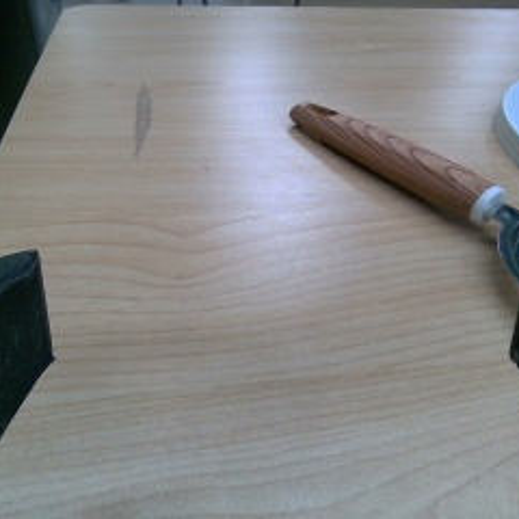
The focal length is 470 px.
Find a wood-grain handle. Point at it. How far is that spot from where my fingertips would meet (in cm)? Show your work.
Where the fingertips would meet: pixel (274, 286), depth ≈ 11.2 cm
Wood-grain handle: pixel (435, 178), depth ≈ 20.5 cm
Ahead = object depth − fingertip depth = 20.5 − 11.2 = 9.3 cm
Right of the fingertips ≈ 8.0 cm
Down from the fingertips ≈ -4.2 cm
Total distance = √(ahead² + right² + down²) = √(9.3² + 8.0² + (-4.2)²) = 13.0 cm
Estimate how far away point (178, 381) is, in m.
0.143
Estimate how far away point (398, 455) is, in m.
0.128
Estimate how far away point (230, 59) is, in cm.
34.7
